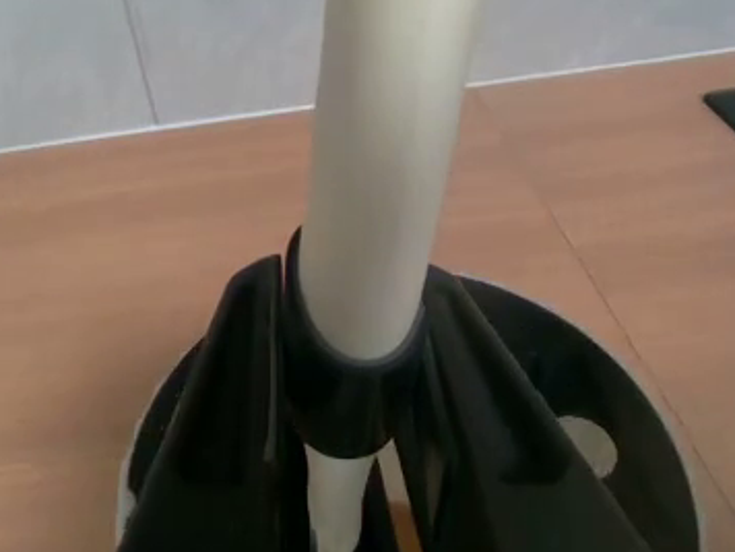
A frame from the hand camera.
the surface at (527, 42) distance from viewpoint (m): 0.725
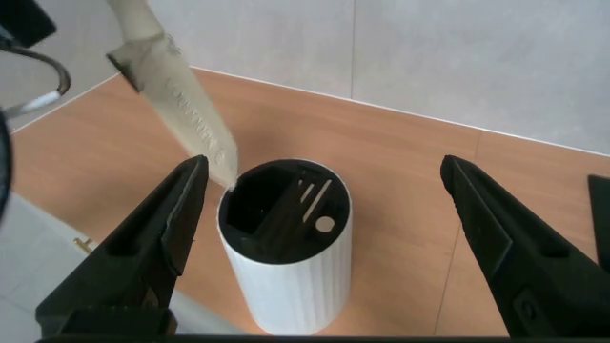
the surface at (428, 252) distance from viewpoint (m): 0.512
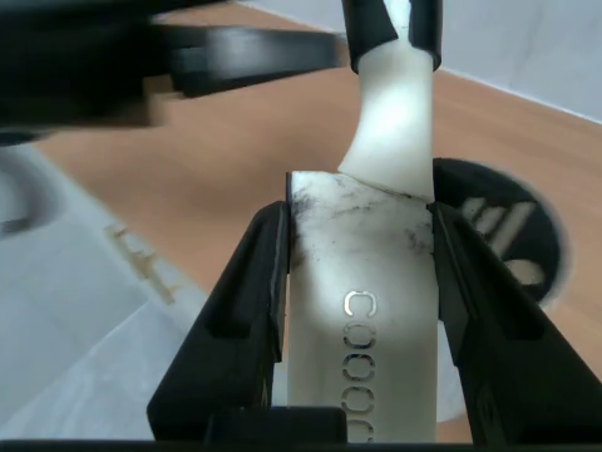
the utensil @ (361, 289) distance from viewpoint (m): 0.119
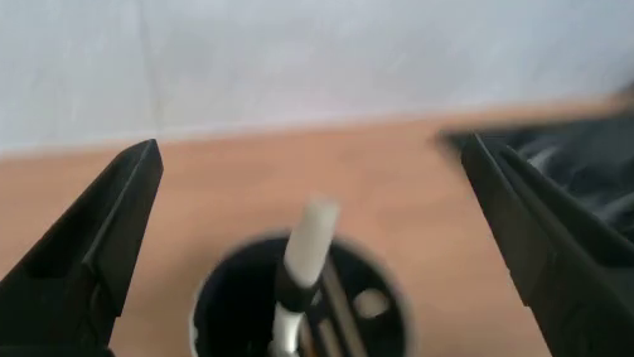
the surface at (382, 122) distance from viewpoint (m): 0.892
